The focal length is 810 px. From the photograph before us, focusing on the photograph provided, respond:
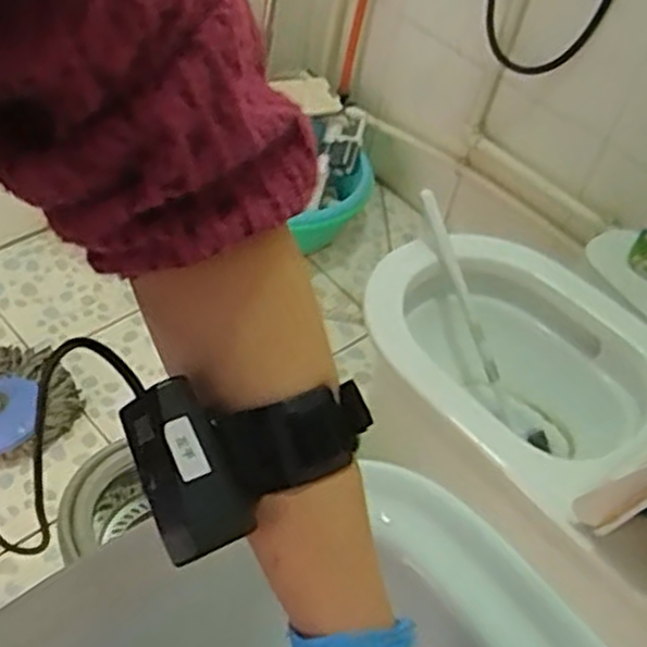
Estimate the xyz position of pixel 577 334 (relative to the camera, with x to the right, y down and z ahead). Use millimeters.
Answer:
(348, 18, 1154)

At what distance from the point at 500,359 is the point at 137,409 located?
0.948 m

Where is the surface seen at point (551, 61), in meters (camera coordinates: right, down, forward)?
(0.366, -0.421, 1.384)

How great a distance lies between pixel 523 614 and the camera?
43.2 centimetres

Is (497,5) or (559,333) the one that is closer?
(559,333)

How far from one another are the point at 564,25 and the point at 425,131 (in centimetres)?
34.4

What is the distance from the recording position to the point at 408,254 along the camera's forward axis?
3.942 ft

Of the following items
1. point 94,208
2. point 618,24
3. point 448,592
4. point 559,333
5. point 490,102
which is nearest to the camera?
point 94,208

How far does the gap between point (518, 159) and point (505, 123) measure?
6.7cm

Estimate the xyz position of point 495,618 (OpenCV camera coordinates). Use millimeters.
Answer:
(91, 159, 434)

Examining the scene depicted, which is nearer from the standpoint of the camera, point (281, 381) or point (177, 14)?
point (177, 14)

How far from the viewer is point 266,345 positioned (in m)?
0.329

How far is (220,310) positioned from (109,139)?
80mm

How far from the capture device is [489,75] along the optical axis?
4.846 feet

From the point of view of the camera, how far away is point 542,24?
4.495ft

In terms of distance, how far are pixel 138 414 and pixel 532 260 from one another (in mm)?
974

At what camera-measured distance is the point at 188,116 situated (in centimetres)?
28.6

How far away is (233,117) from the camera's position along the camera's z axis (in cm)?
29.9

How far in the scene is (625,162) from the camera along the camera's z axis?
1397mm

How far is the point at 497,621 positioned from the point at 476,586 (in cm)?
2.1

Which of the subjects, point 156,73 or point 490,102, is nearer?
point 156,73

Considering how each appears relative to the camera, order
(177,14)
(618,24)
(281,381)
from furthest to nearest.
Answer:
(618,24), (281,381), (177,14)

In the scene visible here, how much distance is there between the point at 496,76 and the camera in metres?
1.469
